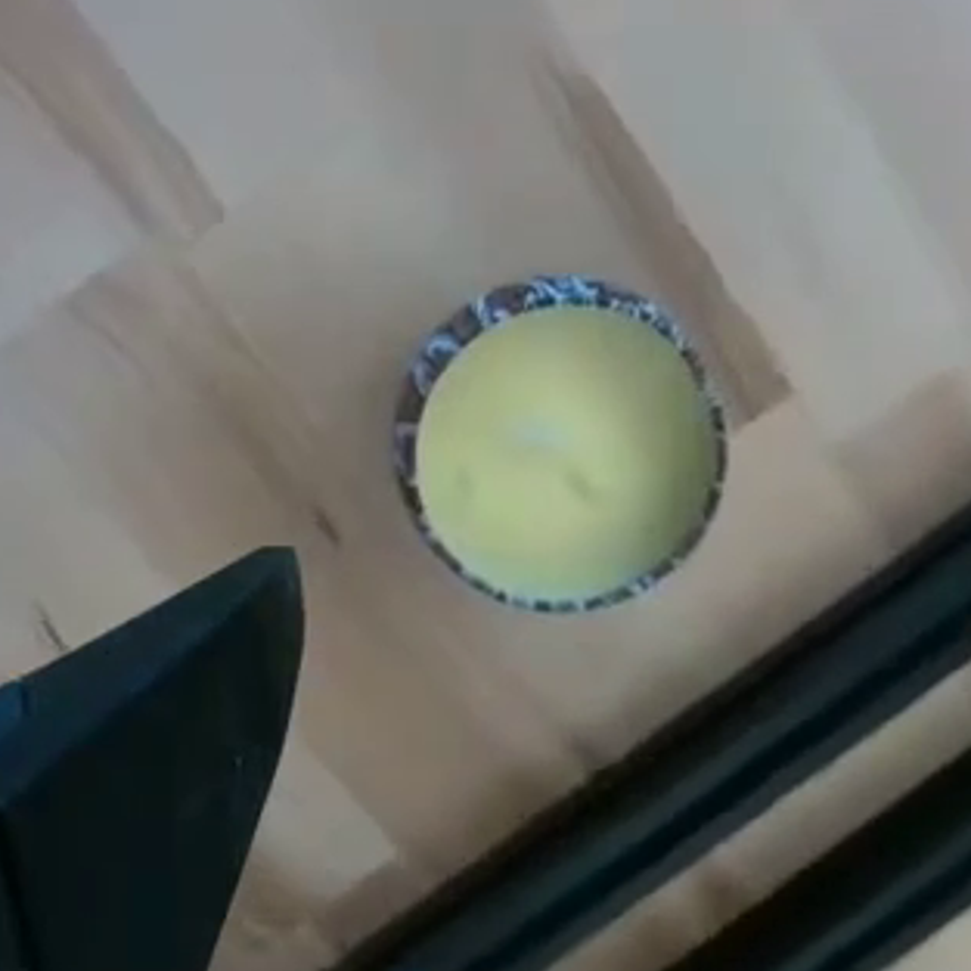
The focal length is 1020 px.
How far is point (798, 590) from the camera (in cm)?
23.4
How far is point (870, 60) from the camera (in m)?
0.213
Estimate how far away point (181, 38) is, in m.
0.191
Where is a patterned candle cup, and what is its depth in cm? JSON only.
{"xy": [556, 414], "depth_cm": 18.3}
